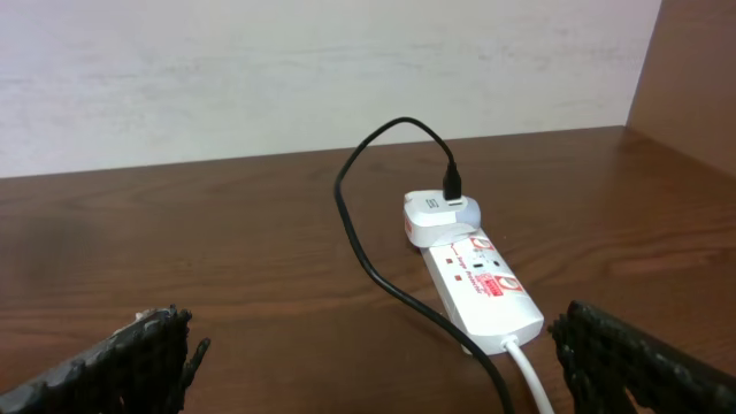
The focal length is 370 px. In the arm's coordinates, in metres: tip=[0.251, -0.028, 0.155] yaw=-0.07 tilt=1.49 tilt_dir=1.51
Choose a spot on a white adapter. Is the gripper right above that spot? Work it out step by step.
White adapter: pixel (439, 216)
Spot straight below the gripper: below the image
Gap right in the image ≈ 0.061 m
Gap up in the image ≈ 0.226 m
Image right, in the arm's axes = (cos(yaw), sin(yaw)) = (cos(-0.07), sin(-0.07)) = (0.998, -0.070)
Image up, in the arm's axes = (-sin(yaw), cos(yaw)) = (0.070, 0.998)
Move = gap right · image right + gap up · image up = 0.061 · (0.998, -0.070) + 0.226 · (0.070, 0.998) = (0.077, 0.221) m
New position = tip + move = (0.251, -0.028) + (0.077, 0.221) = (0.328, 0.193) m
Distance to move = √(0.077² + 0.221²) = 0.234 m
Lined up (within 0.02 m)? 0.234 ≥ 0.02, so no
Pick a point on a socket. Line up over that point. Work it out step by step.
Socket: pixel (483, 289)
Spot straight below the gripper: below the image
Gap right in the image ≈ 0.087 m
Gap up in the image ≈ 0.162 m
Image right, in the arm's axes = (cos(yaw), sin(yaw)) = (cos(-0.07), sin(-0.07)) = (0.998, -0.070)
Image up, in the arm's axes = (-sin(yaw), cos(yaw)) = (0.070, 0.998)
Move = gap right · image right + gap up · image up = 0.087 · (0.998, -0.070) + 0.162 · (0.070, 0.998) = (0.098, 0.156) m
New position = tip + move = (0.251, -0.028) + (0.098, 0.156) = (0.349, 0.128) m
Distance to move = √(0.098² + 0.156²) = 0.184 m
Lined up before the move (within 0.02 m)? 0.184 ≥ 0.02, so no
